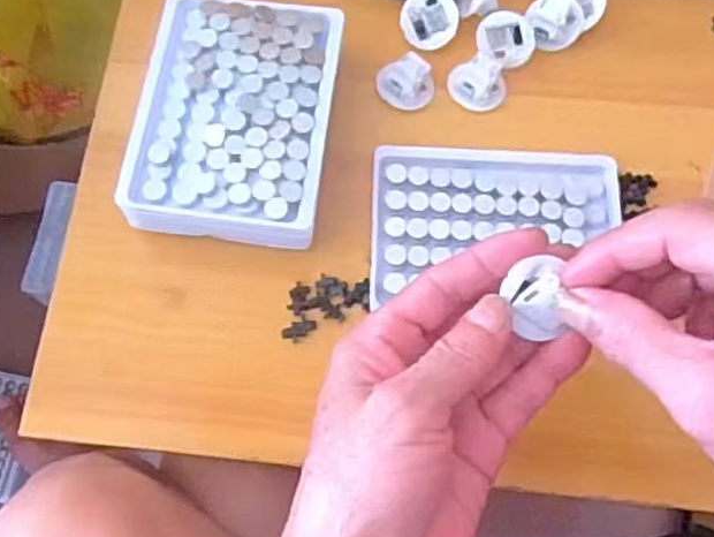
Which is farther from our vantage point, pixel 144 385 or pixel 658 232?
pixel 144 385

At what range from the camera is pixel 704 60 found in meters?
0.42

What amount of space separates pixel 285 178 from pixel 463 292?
4.25 inches

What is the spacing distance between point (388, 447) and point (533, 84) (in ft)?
0.83

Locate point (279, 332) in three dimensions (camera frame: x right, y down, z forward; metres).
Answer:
(-0.040, 0.032, 0.369)

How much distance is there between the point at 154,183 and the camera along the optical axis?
0.35 metres

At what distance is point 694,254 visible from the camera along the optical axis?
24.4cm

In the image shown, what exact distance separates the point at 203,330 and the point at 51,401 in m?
0.08

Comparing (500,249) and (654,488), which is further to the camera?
(654,488)

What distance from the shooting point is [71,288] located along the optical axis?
1.194 ft

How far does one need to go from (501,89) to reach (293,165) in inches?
5.35

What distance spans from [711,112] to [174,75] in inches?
11.47

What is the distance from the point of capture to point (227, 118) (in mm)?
359

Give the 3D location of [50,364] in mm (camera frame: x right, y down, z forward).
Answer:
(-154, 48, 356)

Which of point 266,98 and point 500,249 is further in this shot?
point 266,98

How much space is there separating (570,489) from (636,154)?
18.3 centimetres

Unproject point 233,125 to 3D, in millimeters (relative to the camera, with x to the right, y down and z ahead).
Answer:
(-62, -71, 357)

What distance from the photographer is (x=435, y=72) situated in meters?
0.42

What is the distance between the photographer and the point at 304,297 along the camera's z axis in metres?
0.38

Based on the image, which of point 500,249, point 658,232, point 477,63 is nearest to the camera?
point 658,232

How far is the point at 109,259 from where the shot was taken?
0.37 m

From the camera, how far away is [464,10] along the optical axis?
418mm

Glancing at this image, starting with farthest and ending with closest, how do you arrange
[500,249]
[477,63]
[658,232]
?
[477,63] → [500,249] → [658,232]
